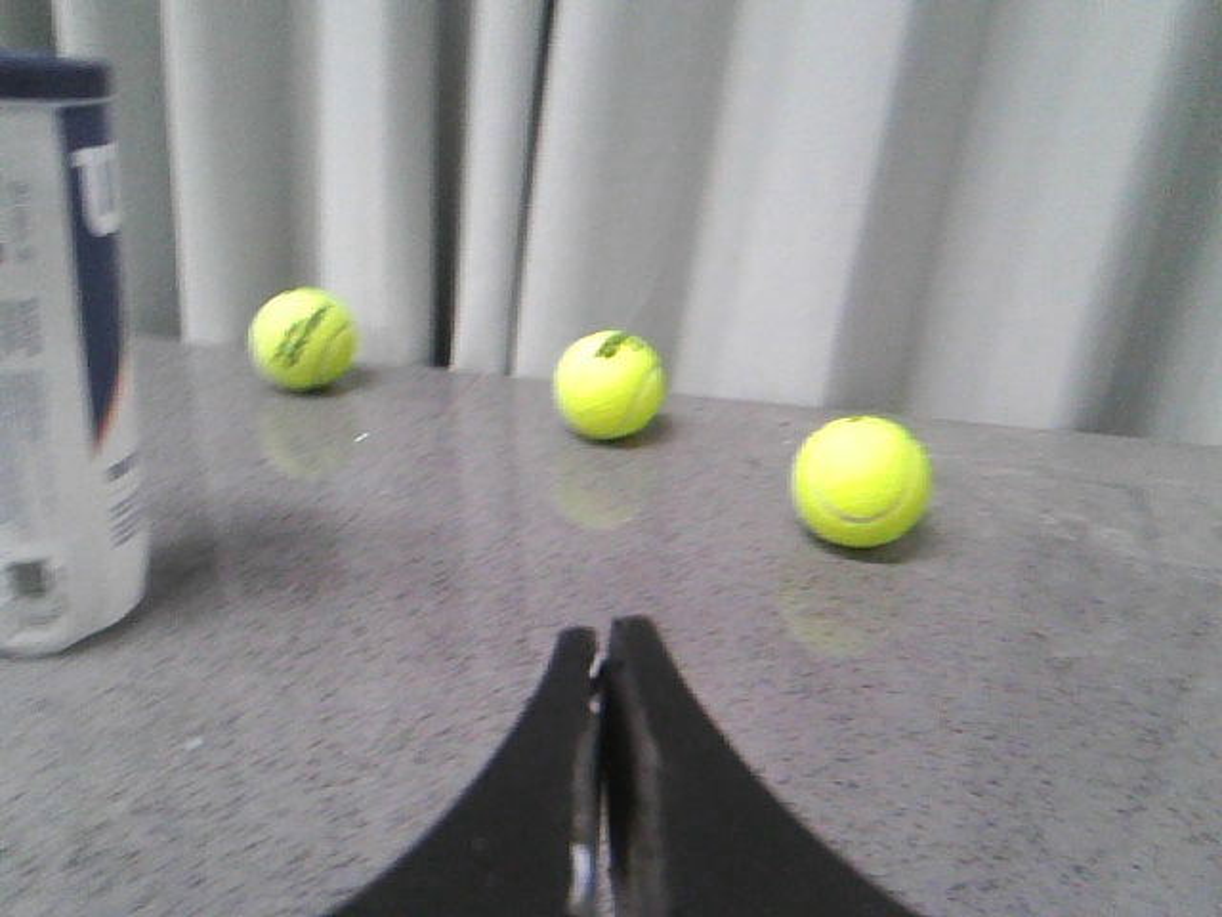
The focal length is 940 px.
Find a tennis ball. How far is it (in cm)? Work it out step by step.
Position in the image: (860, 482)
Edge pixels: (791, 482), (930, 482)
Apparent size = 930 − 791 = 139 px
Real size ≈ 6.7 cm
Distance from the camera = focal length × real size / apparent size = 940 × 6.7 / 139 = 45.3 cm
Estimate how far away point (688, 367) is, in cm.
70.6
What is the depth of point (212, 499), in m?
0.494
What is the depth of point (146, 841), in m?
0.287
